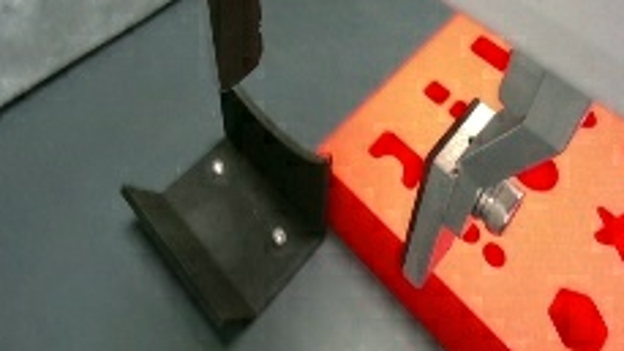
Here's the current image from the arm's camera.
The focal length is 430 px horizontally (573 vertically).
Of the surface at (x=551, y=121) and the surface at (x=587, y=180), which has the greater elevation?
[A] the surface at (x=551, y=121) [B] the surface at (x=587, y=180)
[A]
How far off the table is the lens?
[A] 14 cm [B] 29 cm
[B]
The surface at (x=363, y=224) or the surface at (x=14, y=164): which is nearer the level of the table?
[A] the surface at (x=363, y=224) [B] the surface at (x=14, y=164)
[B]
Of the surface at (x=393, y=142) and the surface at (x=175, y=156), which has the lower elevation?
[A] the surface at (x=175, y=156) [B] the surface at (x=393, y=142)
[A]
